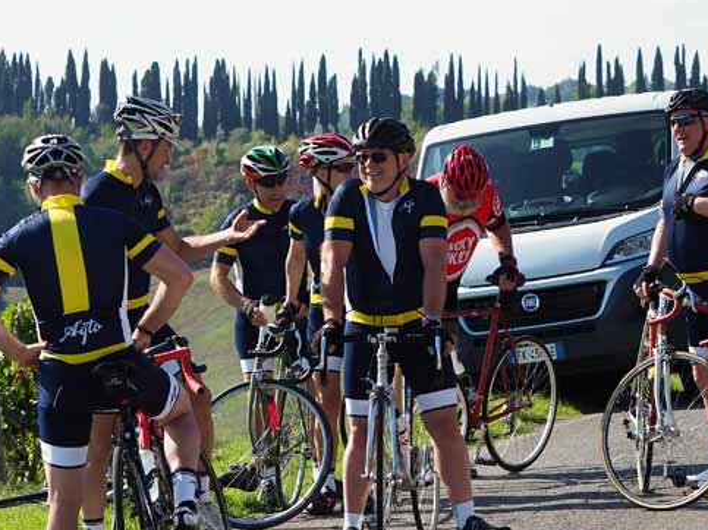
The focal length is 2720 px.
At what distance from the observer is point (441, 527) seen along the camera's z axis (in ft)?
48.2

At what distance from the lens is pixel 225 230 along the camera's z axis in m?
15.8

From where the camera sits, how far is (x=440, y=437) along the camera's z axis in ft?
43.0

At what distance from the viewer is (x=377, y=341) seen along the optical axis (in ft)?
42.4

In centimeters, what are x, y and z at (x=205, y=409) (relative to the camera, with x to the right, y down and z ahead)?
(-81, 79, 1482)

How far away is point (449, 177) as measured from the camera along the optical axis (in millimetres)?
16018

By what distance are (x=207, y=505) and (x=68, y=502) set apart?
1112 millimetres

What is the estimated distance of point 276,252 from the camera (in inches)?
639

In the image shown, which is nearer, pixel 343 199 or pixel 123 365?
pixel 123 365

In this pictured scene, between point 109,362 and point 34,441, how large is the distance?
12292 millimetres

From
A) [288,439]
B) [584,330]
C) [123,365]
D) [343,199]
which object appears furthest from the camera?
[584,330]

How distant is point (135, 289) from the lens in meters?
13.3

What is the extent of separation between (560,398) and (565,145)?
2557 mm

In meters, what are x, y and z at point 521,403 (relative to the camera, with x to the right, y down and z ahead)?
(1.10, 0.91, 17.89)

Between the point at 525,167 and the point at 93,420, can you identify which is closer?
the point at 93,420

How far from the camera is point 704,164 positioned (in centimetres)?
1509

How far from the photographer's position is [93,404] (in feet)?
35.8

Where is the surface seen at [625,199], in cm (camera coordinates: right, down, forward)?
(227, -55, 2278)

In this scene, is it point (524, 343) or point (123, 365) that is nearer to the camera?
point (123, 365)

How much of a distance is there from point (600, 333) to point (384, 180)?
9133 millimetres

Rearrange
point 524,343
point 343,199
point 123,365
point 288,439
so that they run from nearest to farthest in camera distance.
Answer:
point 123,365 → point 343,199 → point 288,439 → point 524,343

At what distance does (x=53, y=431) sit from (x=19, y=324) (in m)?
12.4

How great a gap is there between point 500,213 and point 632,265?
5255mm
